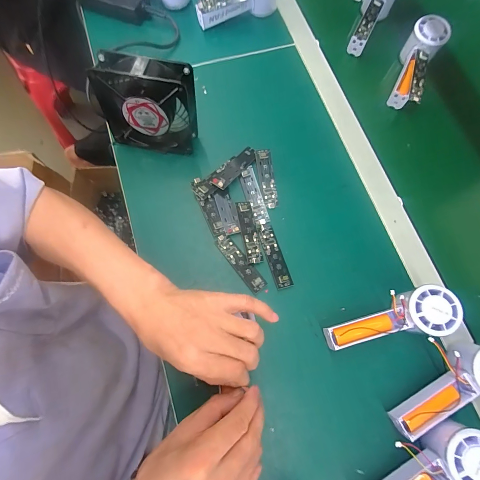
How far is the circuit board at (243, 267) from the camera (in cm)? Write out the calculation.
Edge pixels: (218, 236), (262, 290)
True size ≈ 9.5 cm
Size in the image = √((262 - 218)² + (290 - 236)²) = 70 px
Focal length ≈ 290 px
Depth = focal length × true size / size in the image = 290 × 9.5 / 70 = 39.4 cm
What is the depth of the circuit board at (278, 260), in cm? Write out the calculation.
Edge pixels: (262, 224), (286, 288)
True size ≈ 9.2 cm
Size in the image = √((286 - 262)² + (288 - 224)²) = 68 px
Depth = focal length × true size / size in the image = 290 × 9.2 / 68 = 39.2 cm
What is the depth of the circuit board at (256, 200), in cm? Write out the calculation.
Edge pixels: (245, 169), (264, 225)
True size ≈ 8.6 cm
Size in the image = √((264 - 245)² + (225 - 169)²) = 59 px
Depth = focal length × true size / size in the image = 290 × 8.6 / 59 = 42.3 cm
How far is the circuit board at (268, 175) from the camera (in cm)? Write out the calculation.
Edge pixels: (261, 149), (272, 209)
True size ≈ 9.0 cm
Size in the image = √((272 - 261)² + (209 - 149)²) = 61 px
Depth = focal length × true size / size in the image = 290 × 9.0 / 61 = 42.8 cm
